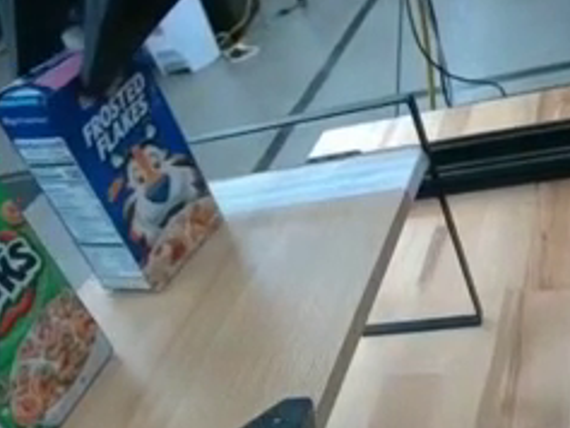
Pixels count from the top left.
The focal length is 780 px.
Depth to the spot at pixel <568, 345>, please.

48.4 cm.

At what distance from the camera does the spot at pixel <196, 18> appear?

415.3 cm.

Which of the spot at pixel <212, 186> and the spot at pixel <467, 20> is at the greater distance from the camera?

The spot at pixel <467, 20>.

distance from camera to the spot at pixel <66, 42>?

45.9 cm.

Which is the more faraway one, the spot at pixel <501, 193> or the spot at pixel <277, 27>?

The spot at pixel <277, 27>.

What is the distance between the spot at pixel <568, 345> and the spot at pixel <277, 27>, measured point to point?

407.0 cm.

